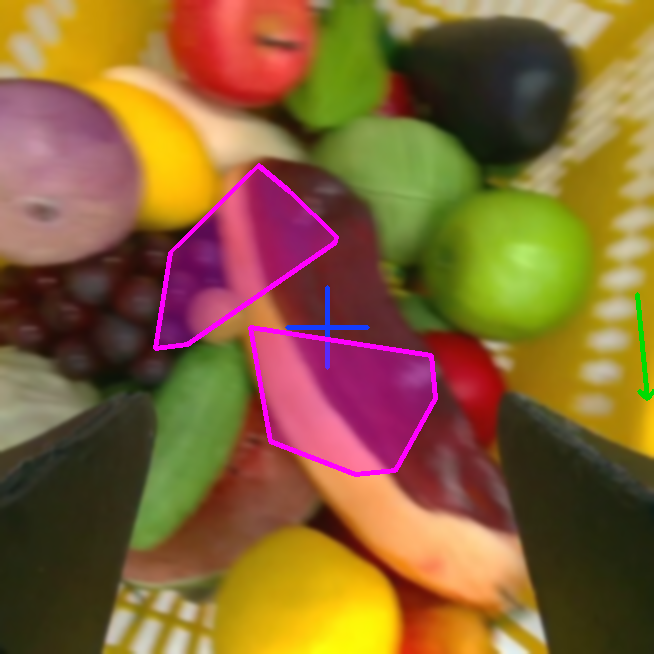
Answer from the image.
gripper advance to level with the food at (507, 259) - 124 mm.
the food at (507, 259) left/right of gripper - Right.
